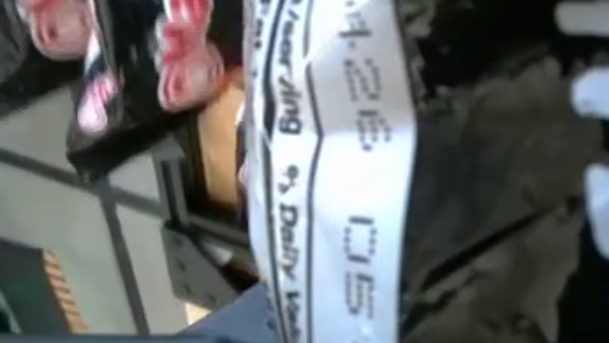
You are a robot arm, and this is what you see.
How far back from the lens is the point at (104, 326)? 2.34 metres
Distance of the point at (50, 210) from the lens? 2.19 metres
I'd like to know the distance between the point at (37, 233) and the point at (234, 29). 2.36 metres
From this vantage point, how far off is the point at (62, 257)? 2.28 metres
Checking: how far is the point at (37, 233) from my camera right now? 2.30 metres
